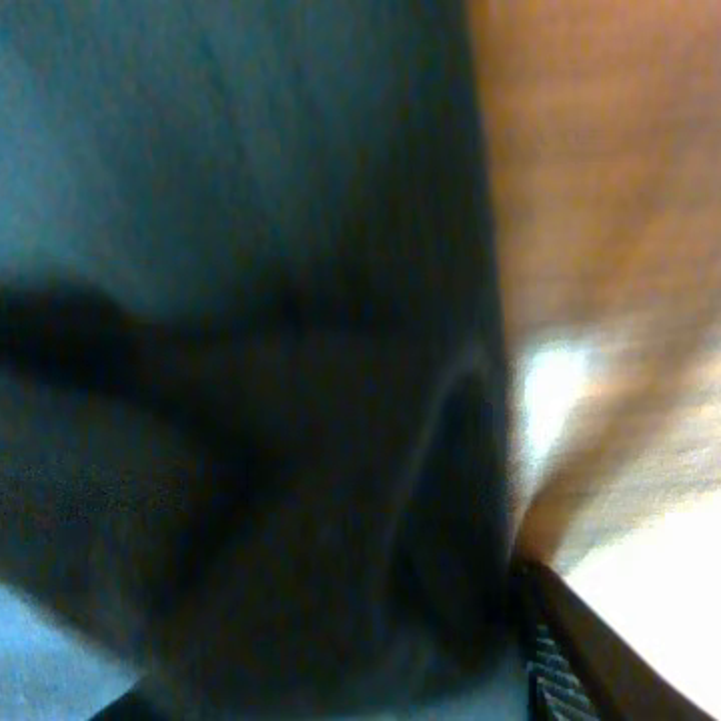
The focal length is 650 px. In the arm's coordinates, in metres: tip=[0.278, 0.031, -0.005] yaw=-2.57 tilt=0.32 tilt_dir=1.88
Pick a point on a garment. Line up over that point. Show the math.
Garment: pixel (139, 369)
Spot straight below the gripper: (401, 596)
Offset right in the picture ≈ -0.026 m
Offset up in the picture ≈ 0.045 m
Picture right, in the arm's axes = (cos(yaw), sin(yaw)) = (cos(-2.57), sin(-2.57)) = (-0.841, -0.541)
Picture up, in the arm's axes = (-sin(yaw), cos(yaw)) = (0.541, -0.841)
Move = offset right · picture right + offset up · picture up = -0.026 · (-0.841, -0.541) + 0.045 · (0.541, -0.841) = (0.046, -0.024) m
New position = tip + move = (0.278, 0.031) + (0.046, -0.024) = (0.324, 0.007) m
Length of the move = √(0.046² + (-0.024)²) = 0.052 m
Lined up already (within 0.02 m)? 0.052 ≥ 0.02, so no
